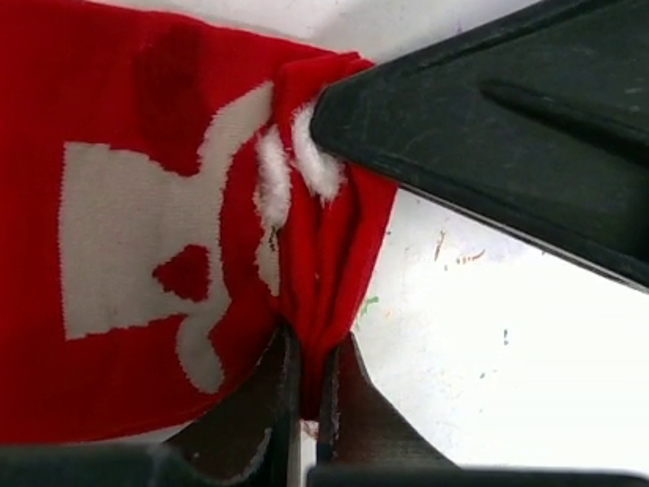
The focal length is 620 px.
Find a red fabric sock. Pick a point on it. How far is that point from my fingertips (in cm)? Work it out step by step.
Where the fingertips would meet: at (321, 342), depth ≈ 14.9 cm
Red fabric sock: at (93, 202), depth ≈ 11.6 cm
Forward = object depth − fingertip depth = 11.6 − 14.9 = -3.3 cm
Right of the fingertips ≈ -4.1 cm
Down from the fingertips ≈ -3.0 cm
Total distance = √(forward² + right² + down²) = √((-3.3)² + (-4.1)² + (-3.0)²) = 6.1 cm
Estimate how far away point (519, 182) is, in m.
0.12
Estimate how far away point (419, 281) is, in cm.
18.2
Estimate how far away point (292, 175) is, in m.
0.13
